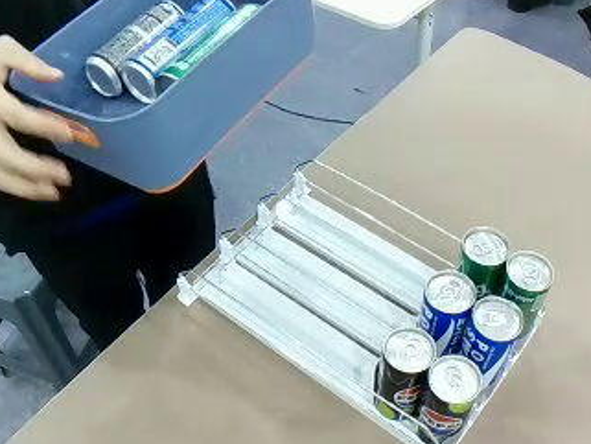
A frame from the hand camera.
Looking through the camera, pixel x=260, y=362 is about 0.75 m away.
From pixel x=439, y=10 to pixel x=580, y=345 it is 2.40 m.
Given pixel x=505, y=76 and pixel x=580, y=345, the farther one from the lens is pixel x=505, y=76.
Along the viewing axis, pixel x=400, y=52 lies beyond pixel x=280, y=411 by 1.90 m.
